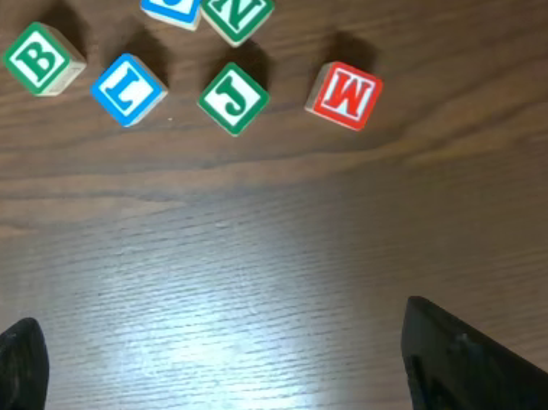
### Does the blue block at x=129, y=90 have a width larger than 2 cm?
Yes

